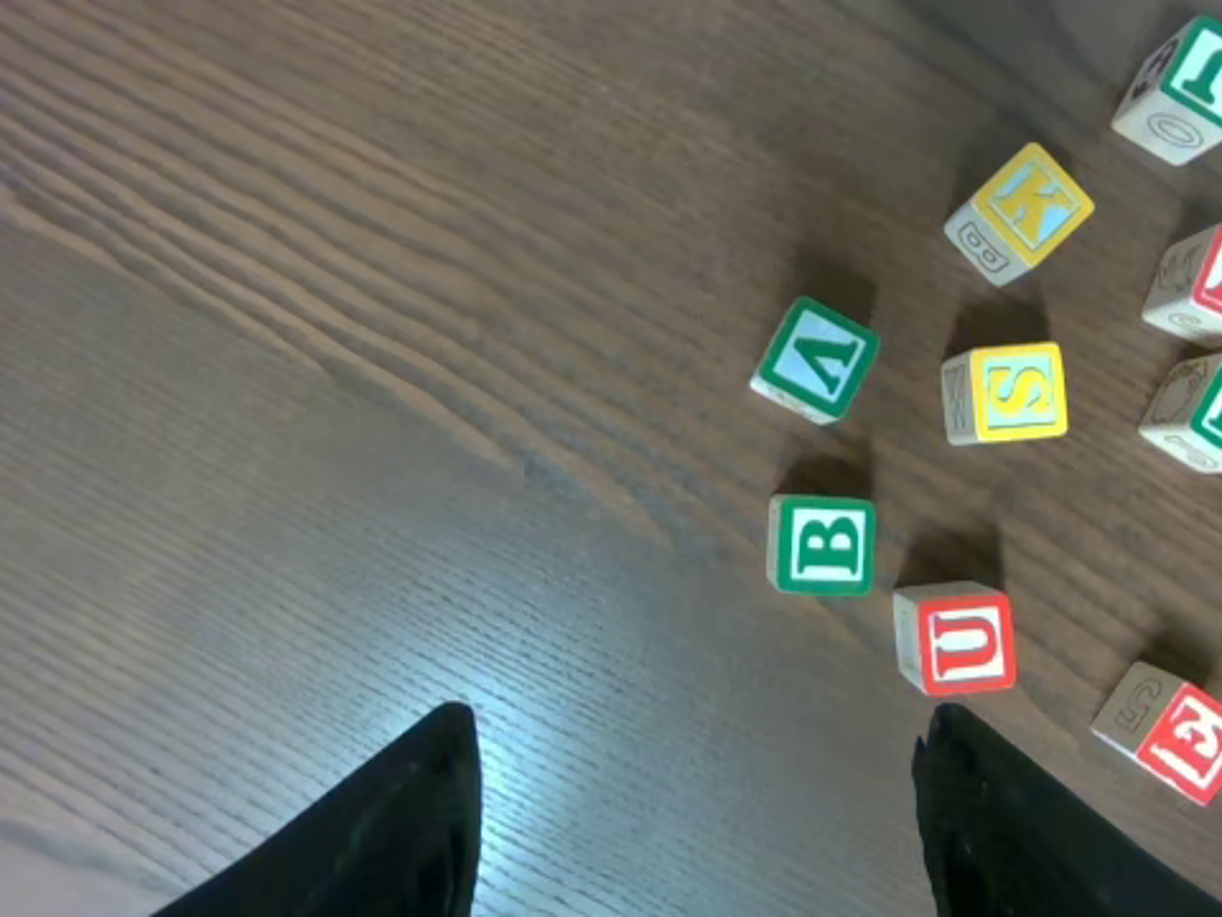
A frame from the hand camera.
What gripper opening do I need for the yellow block near (1034, 205)? In centimeters, please.
~3.0 centimetres.
